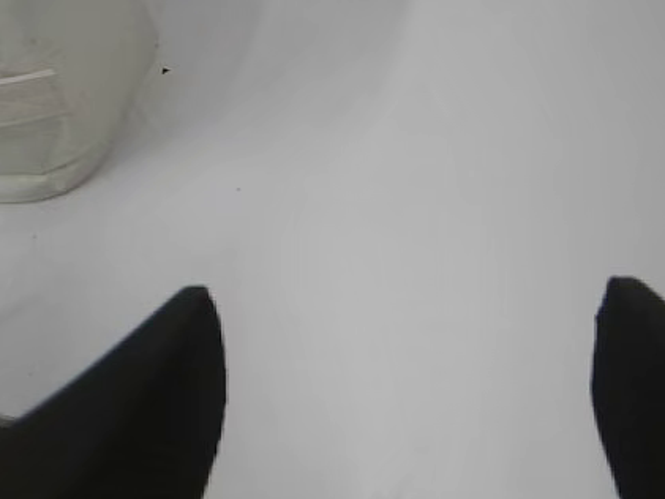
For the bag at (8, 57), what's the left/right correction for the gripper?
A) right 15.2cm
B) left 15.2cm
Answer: B) left 15.2cm
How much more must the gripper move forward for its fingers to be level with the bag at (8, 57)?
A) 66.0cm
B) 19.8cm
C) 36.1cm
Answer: B) 19.8cm
